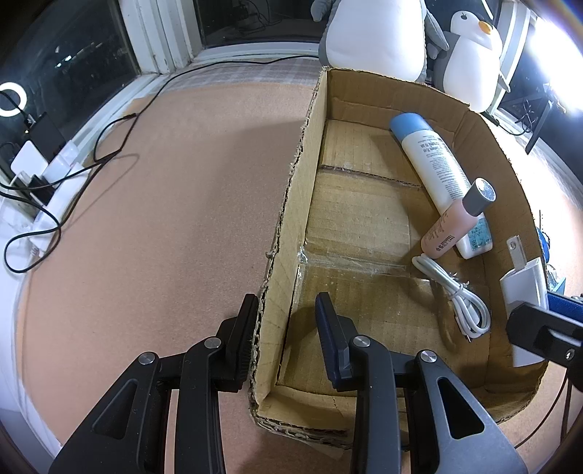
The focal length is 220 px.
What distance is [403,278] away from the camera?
0.134 meters

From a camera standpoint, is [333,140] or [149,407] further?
[333,140]

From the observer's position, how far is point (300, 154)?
4.32 inches

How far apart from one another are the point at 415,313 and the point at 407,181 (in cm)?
11.1

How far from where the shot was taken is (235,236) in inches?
6.17

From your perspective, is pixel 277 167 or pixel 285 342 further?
pixel 277 167

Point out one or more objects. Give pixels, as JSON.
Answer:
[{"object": "coiled cable", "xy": [462, 299]}]

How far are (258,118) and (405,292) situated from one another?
222 mm

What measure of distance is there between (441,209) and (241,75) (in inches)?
14.01

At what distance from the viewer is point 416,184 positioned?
6.59 inches

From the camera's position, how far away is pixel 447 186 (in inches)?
5.31

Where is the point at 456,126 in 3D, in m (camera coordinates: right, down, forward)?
(0.184, -0.127, 0.168)

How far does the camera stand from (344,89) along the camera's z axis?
0.179m

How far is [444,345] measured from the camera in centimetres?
10.8

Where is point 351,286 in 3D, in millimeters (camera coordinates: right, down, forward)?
(40, 26, 134)

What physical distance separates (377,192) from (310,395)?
0.152 meters

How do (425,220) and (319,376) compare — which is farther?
(425,220)

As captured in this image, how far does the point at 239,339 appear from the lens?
0.079m
